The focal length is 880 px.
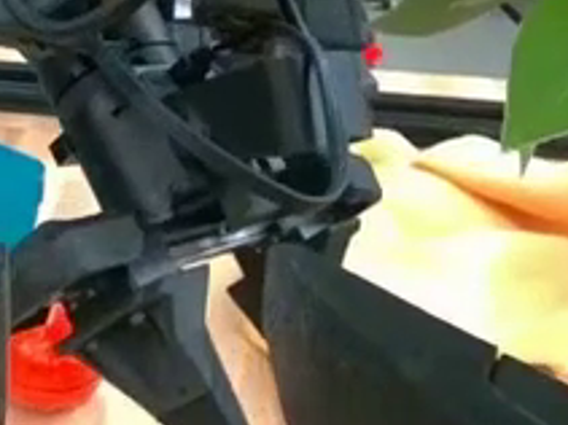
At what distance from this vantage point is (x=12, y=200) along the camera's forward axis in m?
0.483

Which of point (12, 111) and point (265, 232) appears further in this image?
point (12, 111)

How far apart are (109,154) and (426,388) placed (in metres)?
0.238

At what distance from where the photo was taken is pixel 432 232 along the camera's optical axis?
1.924 feet

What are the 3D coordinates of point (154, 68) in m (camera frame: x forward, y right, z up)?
(0.315, -0.047, 0.052)

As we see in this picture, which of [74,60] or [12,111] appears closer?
[74,60]

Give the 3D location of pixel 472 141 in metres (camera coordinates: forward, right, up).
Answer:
(0.718, 0.138, 0.056)

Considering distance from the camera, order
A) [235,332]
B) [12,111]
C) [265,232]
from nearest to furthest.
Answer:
[265,232], [235,332], [12,111]

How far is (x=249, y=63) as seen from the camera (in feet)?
1.036

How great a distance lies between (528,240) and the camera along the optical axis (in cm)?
57.5

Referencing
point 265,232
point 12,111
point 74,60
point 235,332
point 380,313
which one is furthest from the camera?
point 12,111

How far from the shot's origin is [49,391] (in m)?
0.409

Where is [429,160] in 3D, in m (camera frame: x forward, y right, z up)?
(0.668, 0.099, 0.039)

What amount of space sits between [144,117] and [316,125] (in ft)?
0.196

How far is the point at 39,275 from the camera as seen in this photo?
11.74 inches

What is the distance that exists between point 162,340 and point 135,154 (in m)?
0.066

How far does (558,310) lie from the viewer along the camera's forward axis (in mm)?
514

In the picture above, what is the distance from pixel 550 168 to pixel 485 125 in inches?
7.01

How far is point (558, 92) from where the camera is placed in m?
0.117

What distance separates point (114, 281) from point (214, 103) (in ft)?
0.235

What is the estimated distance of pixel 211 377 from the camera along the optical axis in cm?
31.8

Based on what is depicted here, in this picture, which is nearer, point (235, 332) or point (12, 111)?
point (235, 332)
